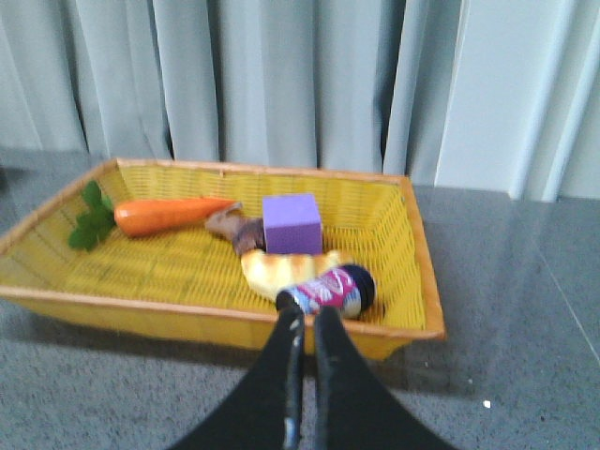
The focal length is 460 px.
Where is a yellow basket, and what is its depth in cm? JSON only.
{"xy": [173, 285], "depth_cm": 47.1}
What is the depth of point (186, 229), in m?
0.57
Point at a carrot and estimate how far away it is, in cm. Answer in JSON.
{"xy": [141, 217], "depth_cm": 53.1}
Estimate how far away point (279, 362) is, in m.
0.09
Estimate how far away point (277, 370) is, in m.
0.08
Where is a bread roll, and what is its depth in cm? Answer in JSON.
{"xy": [269, 272], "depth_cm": 44.1}
